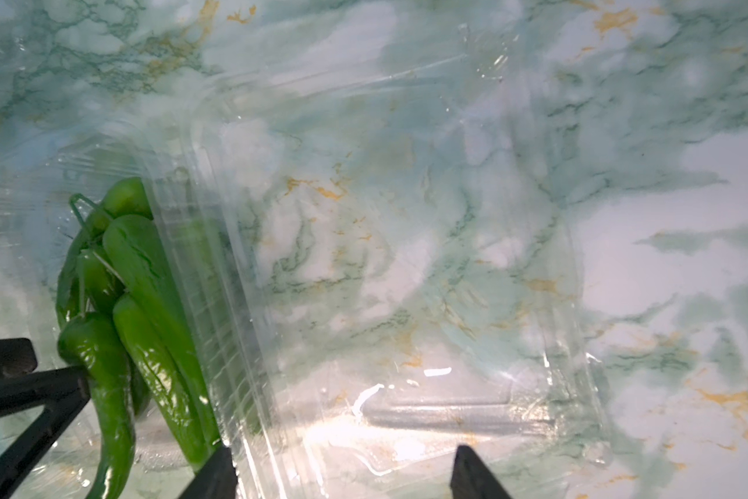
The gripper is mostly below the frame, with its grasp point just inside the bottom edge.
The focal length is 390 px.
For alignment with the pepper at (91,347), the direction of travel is left.
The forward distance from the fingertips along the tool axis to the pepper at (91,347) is 60 millimetres.
